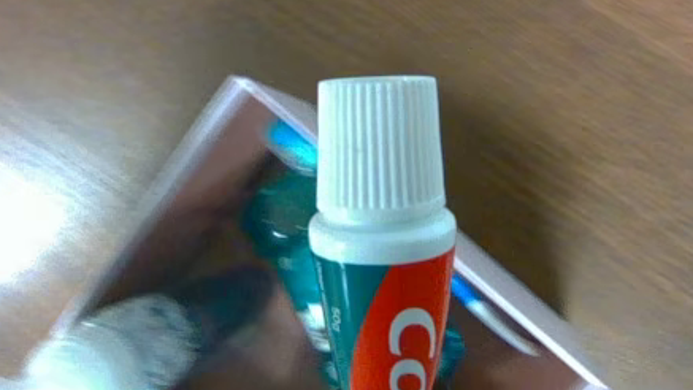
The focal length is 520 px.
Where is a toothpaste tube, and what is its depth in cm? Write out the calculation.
Location: (384, 224)
Endpoints: (322, 294), (449, 294)
Size in the image = 449 − 322 = 127 px
Physical size ≈ 1.8 cm
Distance = focal length × physical size ÷ size in the image = 520 × 1.8 ÷ 127 = 7.4 cm
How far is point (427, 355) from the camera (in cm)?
7.2
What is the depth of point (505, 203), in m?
0.285
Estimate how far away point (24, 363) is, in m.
0.365
